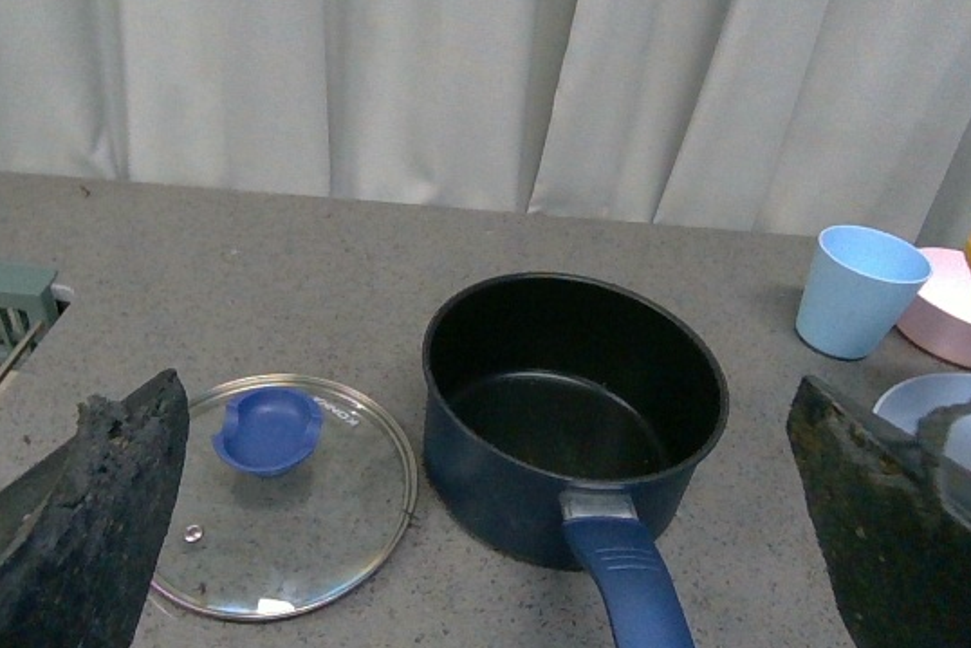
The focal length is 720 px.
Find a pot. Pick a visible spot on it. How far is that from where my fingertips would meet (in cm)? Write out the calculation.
Where the fingertips would meet: pixel (489, 397), depth: about 10.2 cm
Pot: pixel (574, 408), depth: about 48.4 cm
Ahead = object depth - fingertip depth = 48.4 - 10.2 = 38.2 cm
Right of the fingertips: about 9.6 cm
Down from the fingertips: about 7.7 cm
Straight-line distance = sqrt(ahead^2 + right^2 + down^2) = sqrt(38.2^2 + 9.6^2 + 7.7^2) = 40.1 cm
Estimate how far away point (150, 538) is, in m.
0.09
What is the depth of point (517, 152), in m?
0.68
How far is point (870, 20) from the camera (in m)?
0.60
